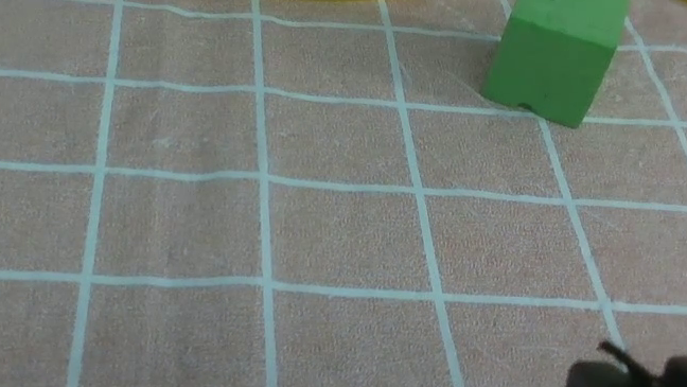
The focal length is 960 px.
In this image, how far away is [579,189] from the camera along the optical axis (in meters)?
0.318

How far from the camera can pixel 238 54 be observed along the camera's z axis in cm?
32.9

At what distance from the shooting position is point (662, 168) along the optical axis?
334 millimetres

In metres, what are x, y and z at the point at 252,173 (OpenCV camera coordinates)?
(-0.028, -0.006, 0.293)

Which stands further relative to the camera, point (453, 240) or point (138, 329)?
point (453, 240)

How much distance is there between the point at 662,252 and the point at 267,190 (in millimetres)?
124

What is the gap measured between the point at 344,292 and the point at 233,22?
0.120 metres

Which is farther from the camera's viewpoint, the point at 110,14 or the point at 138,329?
the point at 110,14

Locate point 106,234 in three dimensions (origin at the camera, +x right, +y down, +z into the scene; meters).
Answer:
(-0.067, 0.012, 0.266)

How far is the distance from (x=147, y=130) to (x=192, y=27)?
56mm

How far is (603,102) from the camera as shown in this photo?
35.1 centimetres

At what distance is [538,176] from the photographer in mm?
318

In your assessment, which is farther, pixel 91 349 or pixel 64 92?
pixel 64 92

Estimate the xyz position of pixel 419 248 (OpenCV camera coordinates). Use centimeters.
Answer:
(2.2, 1.6, 28.6)

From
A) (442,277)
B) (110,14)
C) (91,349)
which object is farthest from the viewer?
(110,14)

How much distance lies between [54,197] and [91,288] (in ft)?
0.113

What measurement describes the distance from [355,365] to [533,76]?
127 millimetres

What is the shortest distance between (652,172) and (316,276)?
0.130 meters

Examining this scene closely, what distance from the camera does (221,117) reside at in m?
0.307

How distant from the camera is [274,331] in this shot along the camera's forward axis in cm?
25.6

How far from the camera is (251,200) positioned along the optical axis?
0.285 meters

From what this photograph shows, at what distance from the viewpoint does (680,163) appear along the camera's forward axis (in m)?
0.336

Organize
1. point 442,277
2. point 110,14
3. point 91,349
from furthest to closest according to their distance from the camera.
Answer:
1. point 110,14
2. point 442,277
3. point 91,349
